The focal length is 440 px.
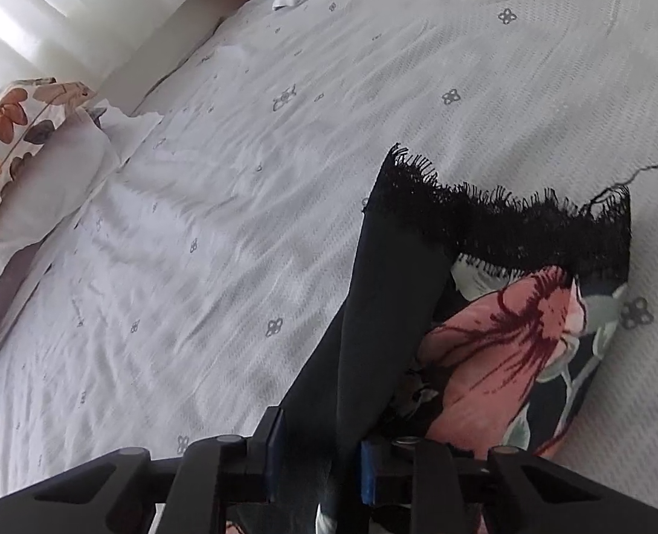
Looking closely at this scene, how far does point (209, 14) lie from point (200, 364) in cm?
140.3

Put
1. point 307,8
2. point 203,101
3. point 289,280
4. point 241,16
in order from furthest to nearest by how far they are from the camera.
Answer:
1. point 241,16
2. point 203,101
3. point 307,8
4. point 289,280

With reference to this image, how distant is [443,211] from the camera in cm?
16.5

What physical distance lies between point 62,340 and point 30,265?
0.465 m

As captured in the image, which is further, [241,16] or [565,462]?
[241,16]

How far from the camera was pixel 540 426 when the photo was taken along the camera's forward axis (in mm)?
102

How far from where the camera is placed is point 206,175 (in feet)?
1.413

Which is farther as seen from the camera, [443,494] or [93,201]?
[93,201]

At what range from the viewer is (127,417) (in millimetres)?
270

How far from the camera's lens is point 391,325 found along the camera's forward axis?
138mm

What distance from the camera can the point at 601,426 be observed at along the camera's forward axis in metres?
0.106

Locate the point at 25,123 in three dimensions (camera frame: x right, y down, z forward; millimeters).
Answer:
(-604, -307, 725)

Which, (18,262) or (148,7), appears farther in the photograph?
(148,7)

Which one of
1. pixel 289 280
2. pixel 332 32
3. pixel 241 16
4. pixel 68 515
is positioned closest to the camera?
pixel 68 515

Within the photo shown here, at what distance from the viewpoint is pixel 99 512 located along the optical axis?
0.187ft

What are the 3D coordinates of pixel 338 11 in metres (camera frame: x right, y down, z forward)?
(0.014, -0.307, 0.476)

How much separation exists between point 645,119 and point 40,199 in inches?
38.30

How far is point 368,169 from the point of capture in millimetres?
253

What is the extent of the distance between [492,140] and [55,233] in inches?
35.38

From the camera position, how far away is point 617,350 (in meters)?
0.111

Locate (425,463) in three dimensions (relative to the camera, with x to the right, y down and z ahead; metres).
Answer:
(0.019, 0.038, 0.081)

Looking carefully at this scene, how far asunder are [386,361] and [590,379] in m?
0.060

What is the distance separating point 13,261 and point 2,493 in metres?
0.581
